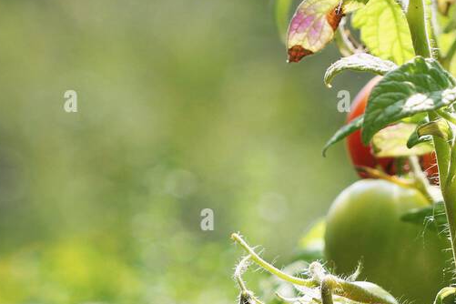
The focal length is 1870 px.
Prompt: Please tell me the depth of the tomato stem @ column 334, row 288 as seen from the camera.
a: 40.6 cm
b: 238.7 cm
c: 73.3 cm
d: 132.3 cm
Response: c

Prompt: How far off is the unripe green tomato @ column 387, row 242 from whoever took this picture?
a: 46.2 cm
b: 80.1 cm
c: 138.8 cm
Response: b

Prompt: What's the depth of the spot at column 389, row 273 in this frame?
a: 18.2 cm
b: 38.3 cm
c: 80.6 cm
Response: c

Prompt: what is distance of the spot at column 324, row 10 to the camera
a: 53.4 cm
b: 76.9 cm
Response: b

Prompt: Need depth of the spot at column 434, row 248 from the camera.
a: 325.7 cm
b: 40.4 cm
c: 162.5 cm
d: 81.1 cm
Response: d

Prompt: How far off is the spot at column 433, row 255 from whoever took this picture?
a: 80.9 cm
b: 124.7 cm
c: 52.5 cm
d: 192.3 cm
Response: a

